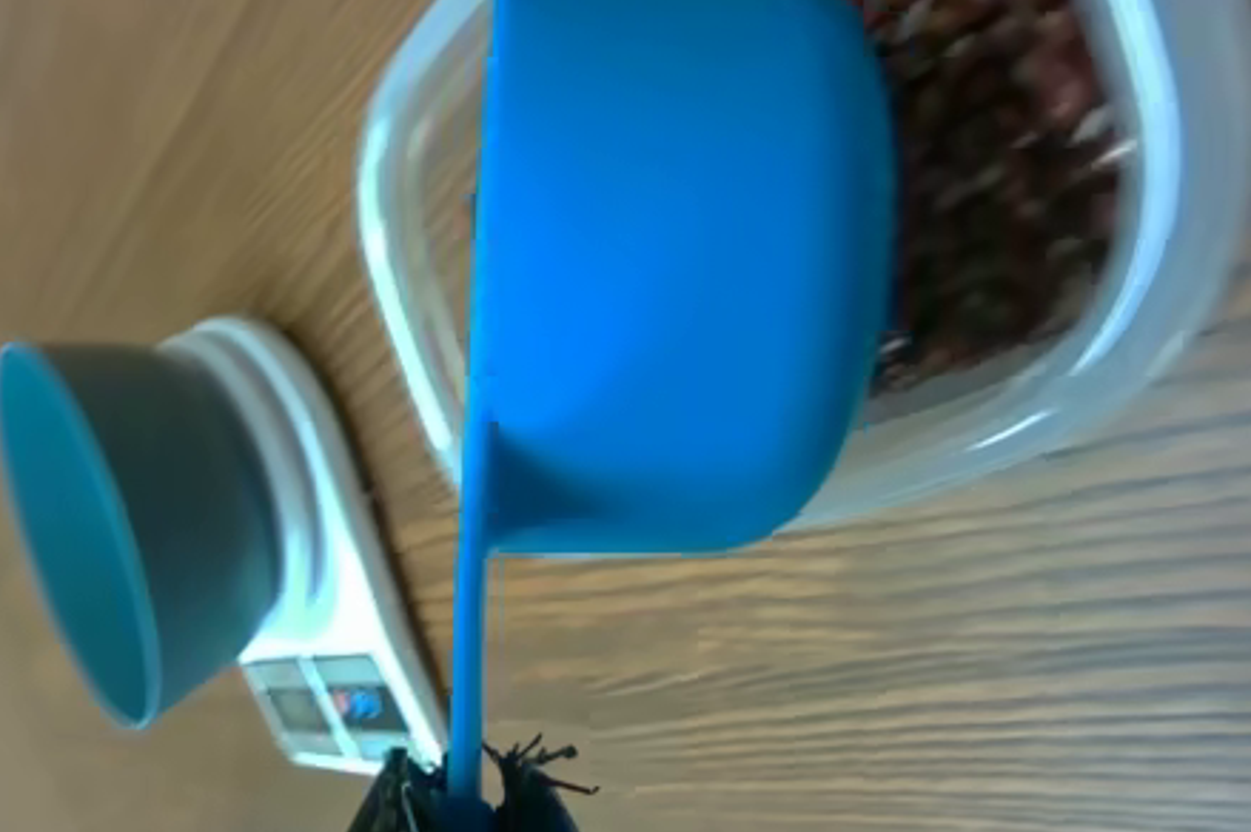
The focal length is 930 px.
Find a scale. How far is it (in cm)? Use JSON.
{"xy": [331, 662], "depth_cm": 41.8}
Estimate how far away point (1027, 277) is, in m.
0.149
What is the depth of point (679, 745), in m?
0.293
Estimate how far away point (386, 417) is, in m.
0.370
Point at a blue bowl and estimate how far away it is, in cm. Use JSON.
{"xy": [135, 474], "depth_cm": 32.6}
